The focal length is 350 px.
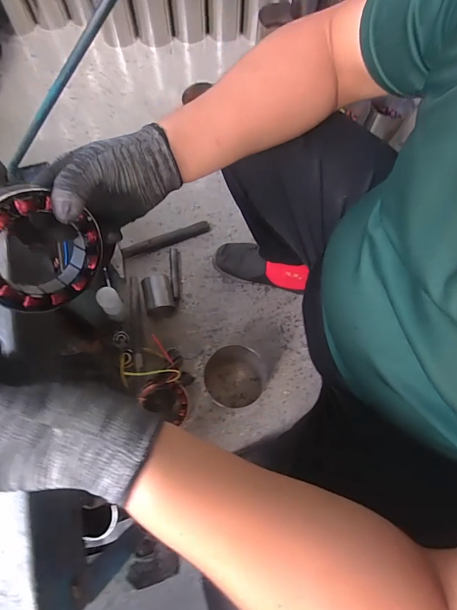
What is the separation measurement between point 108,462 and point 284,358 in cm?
67.6

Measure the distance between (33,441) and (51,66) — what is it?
1478mm

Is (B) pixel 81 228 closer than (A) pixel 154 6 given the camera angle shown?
Yes

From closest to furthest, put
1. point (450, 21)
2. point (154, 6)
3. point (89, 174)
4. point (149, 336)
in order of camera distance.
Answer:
point (450, 21) < point (89, 174) < point (149, 336) < point (154, 6)

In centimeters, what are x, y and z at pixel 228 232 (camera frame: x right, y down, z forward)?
(0.1, -19.9, 97.1)

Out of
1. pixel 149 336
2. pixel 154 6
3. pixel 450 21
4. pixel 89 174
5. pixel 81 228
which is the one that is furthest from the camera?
pixel 154 6

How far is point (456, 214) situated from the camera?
26.0 centimetres

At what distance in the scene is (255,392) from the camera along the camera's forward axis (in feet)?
2.690

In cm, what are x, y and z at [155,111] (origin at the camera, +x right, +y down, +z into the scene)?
(-23.6, -62.5, 114.4)

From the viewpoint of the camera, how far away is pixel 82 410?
8.20 inches

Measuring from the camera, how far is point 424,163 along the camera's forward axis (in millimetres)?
272

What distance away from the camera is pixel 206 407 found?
81.1cm

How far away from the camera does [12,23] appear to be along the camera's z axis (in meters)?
1.222

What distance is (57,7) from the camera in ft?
4.047

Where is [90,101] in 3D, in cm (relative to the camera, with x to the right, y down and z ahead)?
(-46.1, -67.8, 117.9)

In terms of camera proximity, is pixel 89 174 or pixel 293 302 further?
pixel 293 302

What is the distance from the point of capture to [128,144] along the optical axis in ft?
1.102

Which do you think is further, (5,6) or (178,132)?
(5,6)

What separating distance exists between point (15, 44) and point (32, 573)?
1.574 meters

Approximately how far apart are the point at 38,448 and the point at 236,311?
70.5 cm

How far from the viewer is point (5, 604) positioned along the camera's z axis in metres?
0.323

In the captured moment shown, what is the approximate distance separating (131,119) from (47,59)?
0.450 metres

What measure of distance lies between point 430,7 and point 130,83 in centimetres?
115.6
